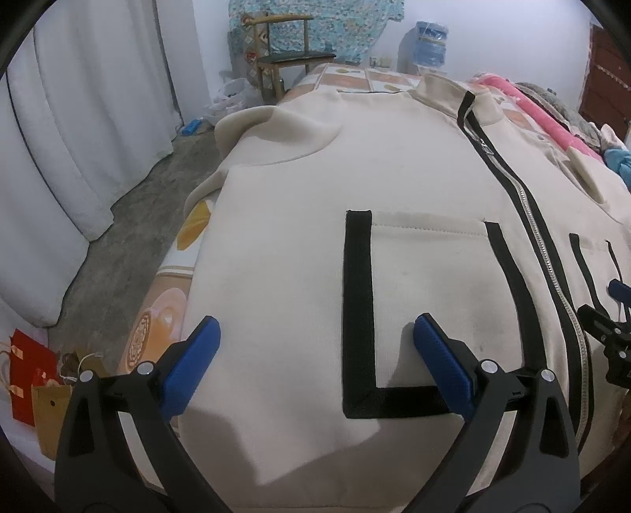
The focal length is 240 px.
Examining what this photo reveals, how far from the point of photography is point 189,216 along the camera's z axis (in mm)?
171

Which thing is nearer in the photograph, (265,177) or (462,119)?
(265,177)

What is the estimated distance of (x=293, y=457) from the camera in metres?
0.07

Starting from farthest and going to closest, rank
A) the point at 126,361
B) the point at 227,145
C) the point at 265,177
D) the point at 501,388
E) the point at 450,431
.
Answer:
1. the point at 227,145
2. the point at 265,177
3. the point at 126,361
4. the point at 450,431
5. the point at 501,388

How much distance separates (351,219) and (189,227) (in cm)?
11.7

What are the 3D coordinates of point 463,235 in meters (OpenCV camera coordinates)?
(0.100, -0.010, 0.144)

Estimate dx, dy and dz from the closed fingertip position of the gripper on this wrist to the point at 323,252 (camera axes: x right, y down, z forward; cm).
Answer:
(0.3, -3.4, 0.6)

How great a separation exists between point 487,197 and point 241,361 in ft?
0.69

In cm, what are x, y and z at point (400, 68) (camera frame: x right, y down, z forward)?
(68.9, -152.2, 150.2)

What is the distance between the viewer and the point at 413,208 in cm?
15.7

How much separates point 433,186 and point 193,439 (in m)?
0.22

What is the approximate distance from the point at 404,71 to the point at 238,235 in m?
2.15

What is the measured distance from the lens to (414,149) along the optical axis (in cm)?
19.9

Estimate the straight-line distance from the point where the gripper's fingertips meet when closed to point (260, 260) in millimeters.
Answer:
43

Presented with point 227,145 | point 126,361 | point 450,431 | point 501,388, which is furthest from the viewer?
point 227,145

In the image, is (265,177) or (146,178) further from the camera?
(146,178)

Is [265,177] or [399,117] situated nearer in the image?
[265,177]

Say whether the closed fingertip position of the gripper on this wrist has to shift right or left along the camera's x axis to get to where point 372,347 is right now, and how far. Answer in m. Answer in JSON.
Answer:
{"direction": "right", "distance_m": 0.026}

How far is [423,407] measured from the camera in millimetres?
84

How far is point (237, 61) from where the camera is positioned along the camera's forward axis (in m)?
1.42

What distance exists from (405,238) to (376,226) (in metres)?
0.02

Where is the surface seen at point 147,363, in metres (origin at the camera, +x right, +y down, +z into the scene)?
(-0.061, 0.041, 0.064)

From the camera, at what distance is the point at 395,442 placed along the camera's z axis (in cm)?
7.6

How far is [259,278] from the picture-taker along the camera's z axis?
0.414ft

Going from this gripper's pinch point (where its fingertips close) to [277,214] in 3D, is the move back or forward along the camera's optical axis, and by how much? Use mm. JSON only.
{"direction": "forward", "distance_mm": 22}

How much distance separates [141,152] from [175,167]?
234 mm

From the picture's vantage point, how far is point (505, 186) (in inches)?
6.85
